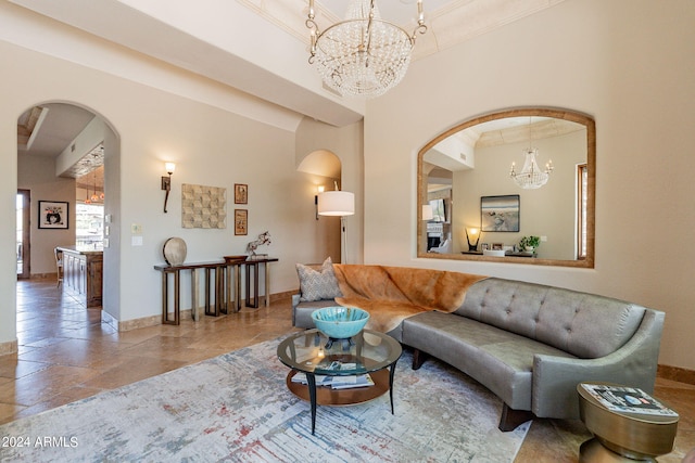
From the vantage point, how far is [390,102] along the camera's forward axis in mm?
4414

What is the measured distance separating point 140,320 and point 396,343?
362 cm

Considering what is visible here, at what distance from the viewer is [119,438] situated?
185cm

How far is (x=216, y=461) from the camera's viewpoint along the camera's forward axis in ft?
5.49

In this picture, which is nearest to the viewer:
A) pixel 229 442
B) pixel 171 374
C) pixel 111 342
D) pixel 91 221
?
pixel 229 442

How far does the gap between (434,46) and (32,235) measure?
35.2 feet

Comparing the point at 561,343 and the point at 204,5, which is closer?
the point at 561,343

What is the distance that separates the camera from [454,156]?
3932 mm

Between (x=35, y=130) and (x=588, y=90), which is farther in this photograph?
(x=35, y=130)

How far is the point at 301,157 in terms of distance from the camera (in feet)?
19.6

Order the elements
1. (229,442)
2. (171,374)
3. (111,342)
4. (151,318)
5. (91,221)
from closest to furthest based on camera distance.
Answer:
(229,442) < (171,374) < (111,342) < (151,318) < (91,221)

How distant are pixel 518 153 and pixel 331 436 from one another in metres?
3.35

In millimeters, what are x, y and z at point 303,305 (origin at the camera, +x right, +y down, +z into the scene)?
(-516, 866, 3531)

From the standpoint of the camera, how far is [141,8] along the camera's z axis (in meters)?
2.56

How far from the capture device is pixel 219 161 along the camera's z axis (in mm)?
4938

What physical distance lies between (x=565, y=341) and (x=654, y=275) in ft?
3.98

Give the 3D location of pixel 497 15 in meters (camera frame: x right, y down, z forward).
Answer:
(1.69, -2.43, 3.39)

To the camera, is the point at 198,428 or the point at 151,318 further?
the point at 151,318

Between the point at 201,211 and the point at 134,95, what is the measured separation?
174cm

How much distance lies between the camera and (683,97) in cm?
250

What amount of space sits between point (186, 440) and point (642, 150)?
13.8 feet

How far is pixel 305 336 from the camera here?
97.8 inches

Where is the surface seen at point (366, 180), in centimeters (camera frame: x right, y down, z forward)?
(30, -80, 471)
